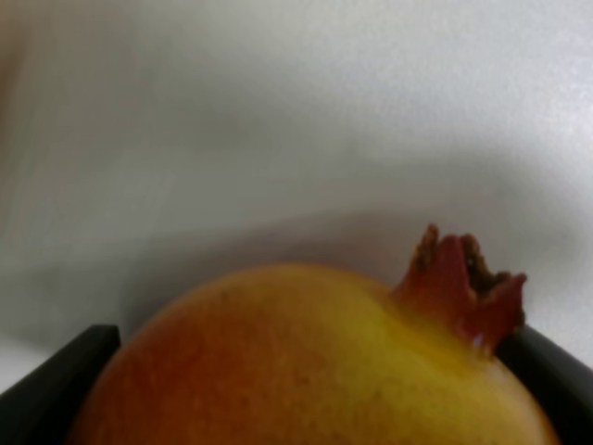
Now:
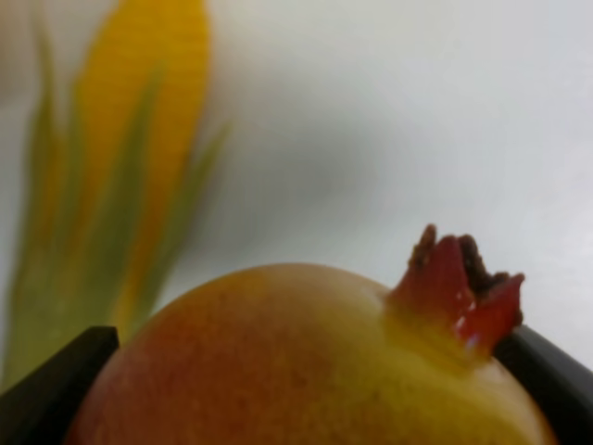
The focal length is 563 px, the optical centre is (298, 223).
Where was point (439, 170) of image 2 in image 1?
[433, 100]
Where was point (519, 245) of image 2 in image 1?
[563, 239]
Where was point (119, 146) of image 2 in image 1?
out of view
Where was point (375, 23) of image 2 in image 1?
out of view
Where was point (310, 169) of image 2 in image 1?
[181, 89]
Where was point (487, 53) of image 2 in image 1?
out of view
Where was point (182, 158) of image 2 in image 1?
out of view
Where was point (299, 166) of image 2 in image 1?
[159, 83]
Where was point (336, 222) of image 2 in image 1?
[236, 192]
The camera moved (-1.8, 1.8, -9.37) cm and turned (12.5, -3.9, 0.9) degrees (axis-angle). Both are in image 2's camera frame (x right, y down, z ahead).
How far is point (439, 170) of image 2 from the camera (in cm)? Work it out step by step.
In image 1: (433, 100)
Lens distortion: small
With the camera's turn undone = (433, 100) rotated by (-12.5, 3.9, -0.9) degrees = (470, 221)
Parallax in y = 221 - 170 = 51 px
Pixels from centre = 221 - 223 = -2 px
Depth = (focal length * move down - pixels from centre * move ahead) / parallax = (563 * 1.8 - (-2) * (-9.37)) / 51 = (1013.4 - 18.74) / 51 = 994.66 / 51 = 19.5 cm
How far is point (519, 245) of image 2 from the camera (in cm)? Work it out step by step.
In image 1: (563, 239)
Lens distortion: small
With the camera's turn undone = (563, 239) rotated by (-12.5, 3.9, -0.9) degrees = (622, 363)
Parallax in y = 363 - 245 = 118 px
Pixels from centre = 363 - 223 = 140 px
Depth = (focal length * move down - pixels from centre * move ahead) / parallax = (563 * 1.8 - 140 * (-9.37)) / 118 = (1013.4 - (-1311.8)) / 118 = 2325.2 / 118 = 19.7 cm
